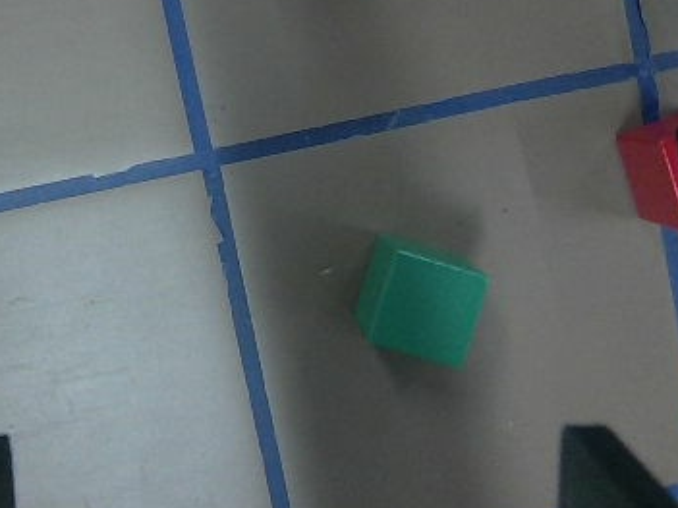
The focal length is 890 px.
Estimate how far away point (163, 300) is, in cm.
49.2
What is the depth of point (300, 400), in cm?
49.6
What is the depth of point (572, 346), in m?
0.49
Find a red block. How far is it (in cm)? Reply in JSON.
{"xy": [649, 149], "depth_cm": 45.3}
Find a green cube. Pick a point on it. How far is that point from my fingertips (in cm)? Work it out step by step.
Where the fingertips would meet: pixel (279, 449), depth: about 16.0 cm
Green cube: pixel (422, 300), depth: about 44.2 cm
Forward = object depth - fingertip depth = 44.2 - 16.0 = 28.2 cm
Right of the fingertips: about 9.1 cm
Down from the fingertips: about 2.9 cm
Straight-line distance = sqrt(forward^2 + right^2 + down^2) = sqrt(28.2^2 + 9.1^2 + 2.9^2) = 29.8 cm
